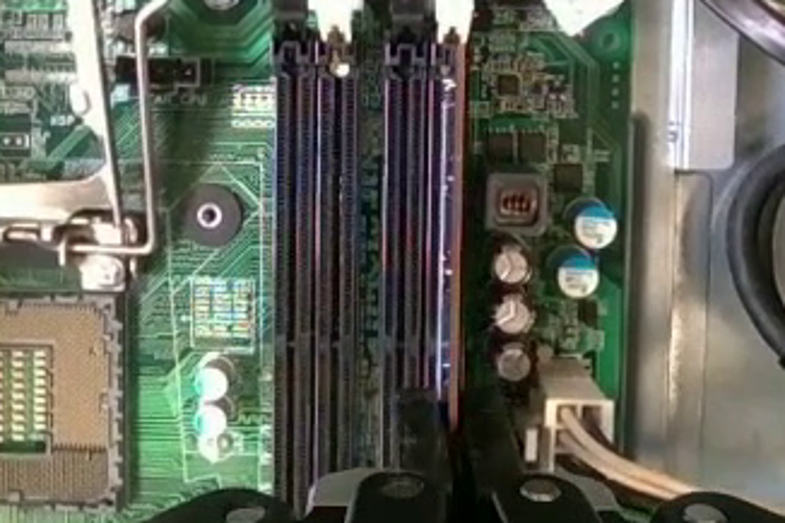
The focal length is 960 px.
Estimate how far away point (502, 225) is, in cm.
17.6
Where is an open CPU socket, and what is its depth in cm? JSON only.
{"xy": [18, 391], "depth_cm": 18.6}
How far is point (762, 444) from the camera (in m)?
0.201
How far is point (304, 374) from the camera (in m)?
0.180
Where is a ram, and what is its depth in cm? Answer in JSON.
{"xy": [449, 237], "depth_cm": 17.2}
